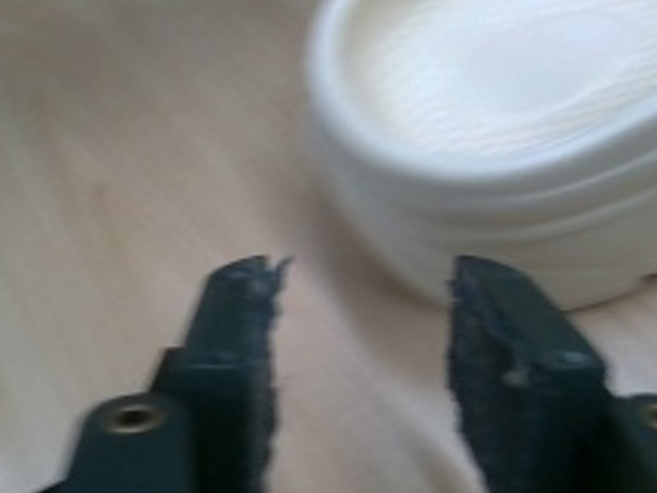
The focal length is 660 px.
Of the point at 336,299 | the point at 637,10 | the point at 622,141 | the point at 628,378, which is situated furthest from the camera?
the point at 637,10

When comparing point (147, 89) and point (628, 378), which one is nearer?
point (628, 378)

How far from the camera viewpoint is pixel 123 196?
186 mm

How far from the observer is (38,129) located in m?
0.21

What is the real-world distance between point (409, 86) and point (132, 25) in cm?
10.7

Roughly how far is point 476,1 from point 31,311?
147mm

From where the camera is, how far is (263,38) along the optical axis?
21.1 cm

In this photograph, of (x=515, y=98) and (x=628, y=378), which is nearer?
(x=628, y=378)

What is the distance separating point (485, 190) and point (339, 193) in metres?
0.06

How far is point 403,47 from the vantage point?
0.18 m

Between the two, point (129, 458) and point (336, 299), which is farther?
point (336, 299)

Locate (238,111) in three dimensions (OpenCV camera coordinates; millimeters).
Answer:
(-27, -40, 196)

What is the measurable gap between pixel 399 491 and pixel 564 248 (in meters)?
0.06

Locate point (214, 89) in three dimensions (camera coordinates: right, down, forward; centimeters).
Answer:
(-3.5, -4.7, 20.2)

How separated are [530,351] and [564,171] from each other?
45 mm

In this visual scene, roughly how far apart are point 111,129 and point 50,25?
6.2cm

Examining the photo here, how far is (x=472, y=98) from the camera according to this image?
0.17 meters

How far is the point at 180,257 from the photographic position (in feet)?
0.57

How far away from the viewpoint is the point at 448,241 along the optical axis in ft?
0.42

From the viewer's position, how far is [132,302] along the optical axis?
167 mm

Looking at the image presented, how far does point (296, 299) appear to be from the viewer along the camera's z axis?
16.0cm

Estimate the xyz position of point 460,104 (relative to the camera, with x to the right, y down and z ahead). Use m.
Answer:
(0.034, -0.036, 0.172)

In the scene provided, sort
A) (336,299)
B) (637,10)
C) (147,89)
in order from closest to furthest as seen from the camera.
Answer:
1. (336,299)
2. (637,10)
3. (147,89)
